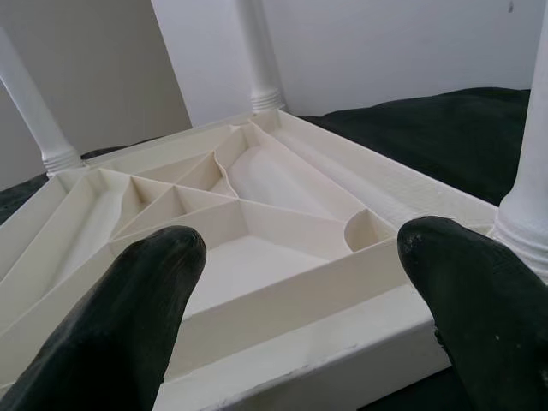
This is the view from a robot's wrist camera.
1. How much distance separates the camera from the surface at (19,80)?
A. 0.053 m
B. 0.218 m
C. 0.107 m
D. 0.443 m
D
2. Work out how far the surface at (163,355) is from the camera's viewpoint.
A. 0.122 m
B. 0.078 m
B
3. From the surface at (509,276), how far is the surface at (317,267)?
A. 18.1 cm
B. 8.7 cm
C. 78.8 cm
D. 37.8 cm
B
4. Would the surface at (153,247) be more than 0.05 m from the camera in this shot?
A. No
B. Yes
B
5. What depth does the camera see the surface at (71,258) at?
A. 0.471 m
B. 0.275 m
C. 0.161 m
B
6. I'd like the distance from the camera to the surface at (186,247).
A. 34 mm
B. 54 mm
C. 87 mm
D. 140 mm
C
